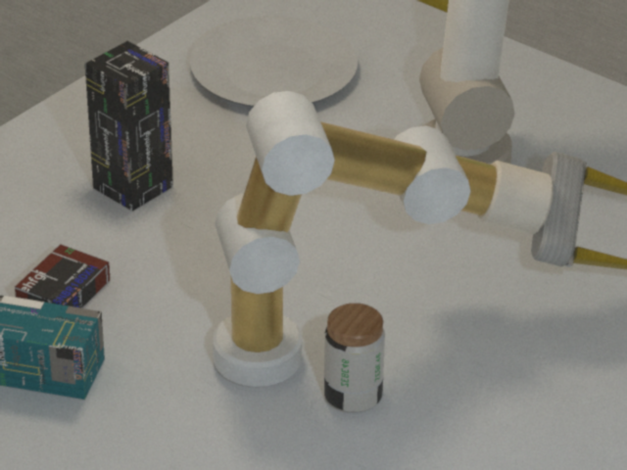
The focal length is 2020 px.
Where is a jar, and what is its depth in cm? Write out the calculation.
Position in the image: (354, 357)
Edge pixels: (353, 411), (355, 303)
Size in pixels = √((355 - 353)² + (411 - 303)²) = 108 px
True size ≈ 11.8 cm
Distance from the camera = focal length × true size / size in pixels = 2020 × 11.8 / 108 = 220.7 cm
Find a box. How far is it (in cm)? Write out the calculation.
Position in the image: (129, 124)
Edge pixels: (125, 42), (136, 207)
Size in pixels = √((136 - 125)² + (207 - 42)²) = 165 px
True size ≈ 20.0 cm
Distance from the camera = focal length × true size / size in pixels = 2020 × 20.0 / 165 = 244.8 cm
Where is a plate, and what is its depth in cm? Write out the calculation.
Position in the image: (273, 60)
Edge pixels: (191, 65), (355, 54)
Size in pixels = √((355 - 191)² + (65 - 54)²) = 164 px
True size ≈ 22.0 cm
Distance from the camera = focal length × true size / size in pixels = 2020 × 22.0 / 164 = 271.0 cm
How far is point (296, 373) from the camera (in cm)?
221.6
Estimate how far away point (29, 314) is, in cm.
218.1
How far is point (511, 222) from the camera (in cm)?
220.5
